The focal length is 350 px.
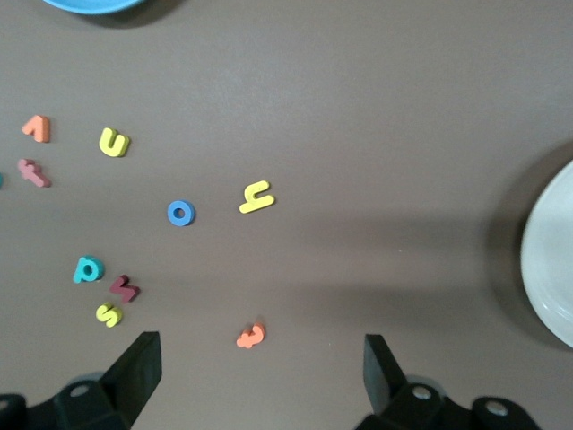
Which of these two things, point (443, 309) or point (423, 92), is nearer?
point (423, 92)

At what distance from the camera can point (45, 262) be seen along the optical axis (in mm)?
379

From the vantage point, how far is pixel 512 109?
28.7cm

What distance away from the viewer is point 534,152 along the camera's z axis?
0.29 m

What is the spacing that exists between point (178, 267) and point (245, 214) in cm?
9.2

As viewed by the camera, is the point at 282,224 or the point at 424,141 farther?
the point at 282,224

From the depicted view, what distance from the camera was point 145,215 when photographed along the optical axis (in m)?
0.35

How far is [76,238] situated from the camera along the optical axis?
368 mm

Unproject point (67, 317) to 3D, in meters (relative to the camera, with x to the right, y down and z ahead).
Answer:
(-0.246, 0.115, 0.387)

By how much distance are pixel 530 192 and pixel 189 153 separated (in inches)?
12.14

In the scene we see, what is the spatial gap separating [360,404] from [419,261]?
0.16 meters

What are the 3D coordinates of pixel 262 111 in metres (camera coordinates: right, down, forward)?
(-0.022, -0.094, 0.318)

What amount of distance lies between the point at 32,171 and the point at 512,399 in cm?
52.6

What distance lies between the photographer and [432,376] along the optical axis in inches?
13.24

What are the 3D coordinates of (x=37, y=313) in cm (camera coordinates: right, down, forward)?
(-28.3, 11.2, 39.2)

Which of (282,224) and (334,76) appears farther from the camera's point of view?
(282,224)

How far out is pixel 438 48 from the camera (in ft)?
0.95

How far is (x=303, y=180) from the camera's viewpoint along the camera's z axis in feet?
1.06

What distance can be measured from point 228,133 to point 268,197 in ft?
0.23

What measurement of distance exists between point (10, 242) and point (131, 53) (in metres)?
0.25

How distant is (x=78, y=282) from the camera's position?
1.216 feet
